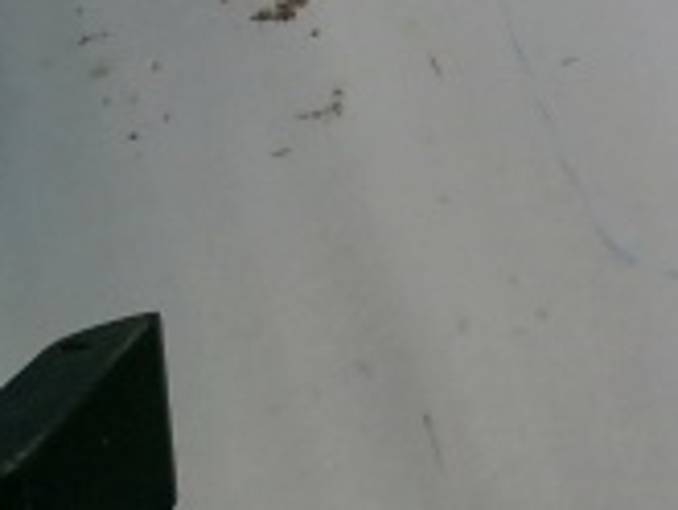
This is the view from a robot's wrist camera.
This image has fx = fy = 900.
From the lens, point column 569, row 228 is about 24.8 centimeters away.
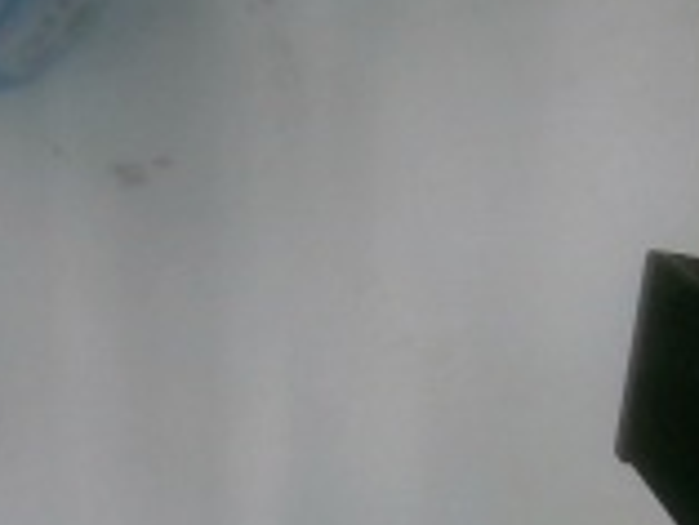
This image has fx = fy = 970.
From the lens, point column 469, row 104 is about 27.4 centimeters away.
